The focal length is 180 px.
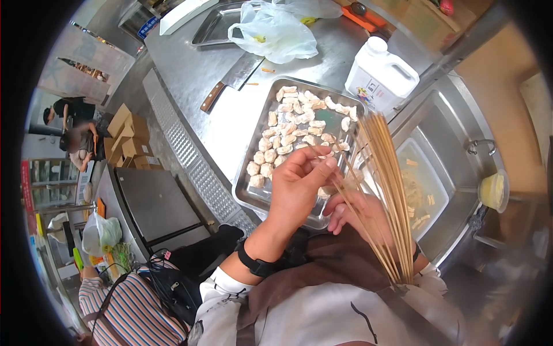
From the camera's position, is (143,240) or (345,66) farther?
(143,240)

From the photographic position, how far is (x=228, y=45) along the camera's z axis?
0.547 meters

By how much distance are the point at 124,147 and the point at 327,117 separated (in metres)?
1.958

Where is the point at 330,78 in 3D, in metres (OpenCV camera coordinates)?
(0.120, -0.311, 0.507)

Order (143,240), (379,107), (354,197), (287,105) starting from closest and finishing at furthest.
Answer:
(354,197) < (379,107) < (287,105) < (143,240)

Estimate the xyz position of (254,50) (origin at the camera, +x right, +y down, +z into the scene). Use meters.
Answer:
(-0.115, -0.365, 0.419)

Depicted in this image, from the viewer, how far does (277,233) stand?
0.223 m

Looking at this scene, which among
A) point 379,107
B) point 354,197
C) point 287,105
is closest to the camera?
point 354,197

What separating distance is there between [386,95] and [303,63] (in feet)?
1.016

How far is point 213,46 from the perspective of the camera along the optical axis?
0.547m

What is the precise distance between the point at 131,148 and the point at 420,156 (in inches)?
90.51

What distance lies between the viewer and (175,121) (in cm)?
151.3

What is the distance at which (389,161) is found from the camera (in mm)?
228

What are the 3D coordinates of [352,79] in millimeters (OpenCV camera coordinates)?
(159, -259, 417)

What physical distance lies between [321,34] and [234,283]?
79.4cm

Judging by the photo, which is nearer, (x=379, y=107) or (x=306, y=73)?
(x=379, y=107)

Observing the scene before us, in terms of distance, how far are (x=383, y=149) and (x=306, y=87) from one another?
372 mm

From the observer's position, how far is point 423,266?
0.260 metres

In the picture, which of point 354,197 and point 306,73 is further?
point 306,73

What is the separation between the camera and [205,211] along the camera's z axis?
4.948 ft

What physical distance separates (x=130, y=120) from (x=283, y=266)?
217.7cm

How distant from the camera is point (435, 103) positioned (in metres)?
0.516

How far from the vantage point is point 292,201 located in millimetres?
219
